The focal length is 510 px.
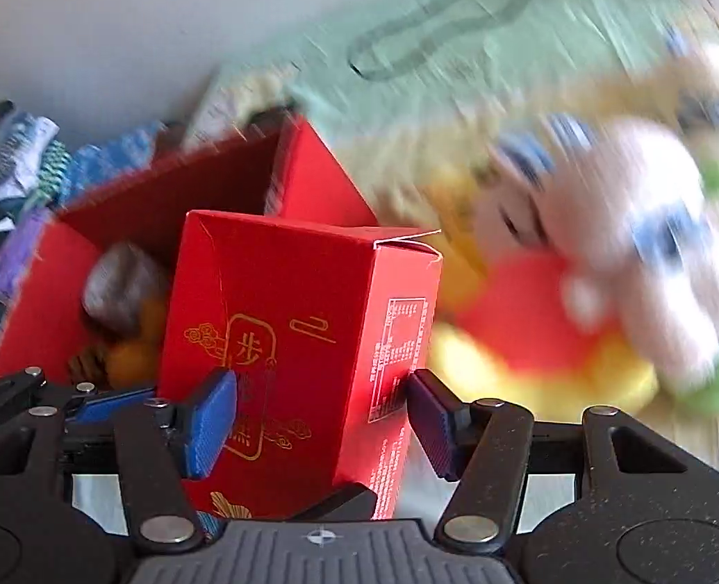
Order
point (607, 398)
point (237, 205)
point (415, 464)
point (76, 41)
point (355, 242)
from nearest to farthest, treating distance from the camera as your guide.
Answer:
point (355, 242) → point (607, 398) → point (415, 464) → point (237, 205) → point (76, 41)

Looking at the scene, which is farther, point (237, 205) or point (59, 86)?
point (59, 86)

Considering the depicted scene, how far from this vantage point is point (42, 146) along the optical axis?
0.714 m

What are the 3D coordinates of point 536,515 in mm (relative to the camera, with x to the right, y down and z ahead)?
(97, 122, 252)

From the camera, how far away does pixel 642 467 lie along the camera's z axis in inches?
2.95

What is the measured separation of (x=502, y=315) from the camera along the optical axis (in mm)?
250

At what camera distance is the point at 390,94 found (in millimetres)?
483

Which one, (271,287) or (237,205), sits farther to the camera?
(237,205)

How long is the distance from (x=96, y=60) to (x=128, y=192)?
0.501 m

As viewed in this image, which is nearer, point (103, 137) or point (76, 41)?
point (76, 41)

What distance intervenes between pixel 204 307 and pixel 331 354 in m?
0.039

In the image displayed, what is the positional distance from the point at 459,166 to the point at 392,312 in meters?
0.297

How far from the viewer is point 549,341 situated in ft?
0.774

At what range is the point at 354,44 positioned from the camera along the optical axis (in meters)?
0.555

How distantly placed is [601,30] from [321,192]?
31.7 cm

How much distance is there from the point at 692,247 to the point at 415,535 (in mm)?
182

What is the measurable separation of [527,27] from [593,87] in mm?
117

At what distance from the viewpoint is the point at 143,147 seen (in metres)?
0.694

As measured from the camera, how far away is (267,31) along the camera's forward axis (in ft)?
2.147

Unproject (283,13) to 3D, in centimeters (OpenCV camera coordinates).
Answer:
(-9.9, -37.5, 62.4)

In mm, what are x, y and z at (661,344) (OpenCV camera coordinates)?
(120, 23, 181)

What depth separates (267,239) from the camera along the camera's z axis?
0.412 feet

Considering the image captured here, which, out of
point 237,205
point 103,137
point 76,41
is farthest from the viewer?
point 103,137
